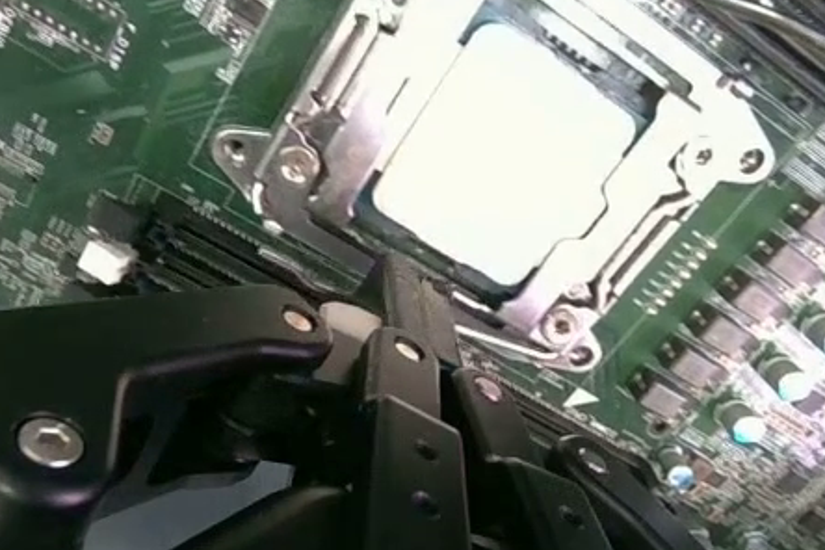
**Question:** If you listed the objects in the order a Hebrew reader scans a line, which comes first, the metal-framed socket near (294, 158) or the cpu near (500, 151)?
Options: the metal-framed socket | the cpu
**Answer:** the cpu

**Question:** If the column index for the metal-framed socket near (294, 158) were accidentally copied from the cpu near (500, 151), would it be too large or too small, with columns numbered left to right?
Options: too small | too large
**Answer:** too large

**Question:** Which way should I slide the picture under the crop box to centre the green motherboard near (90, 84), right or left?
Options: left | right
**Answer:** right

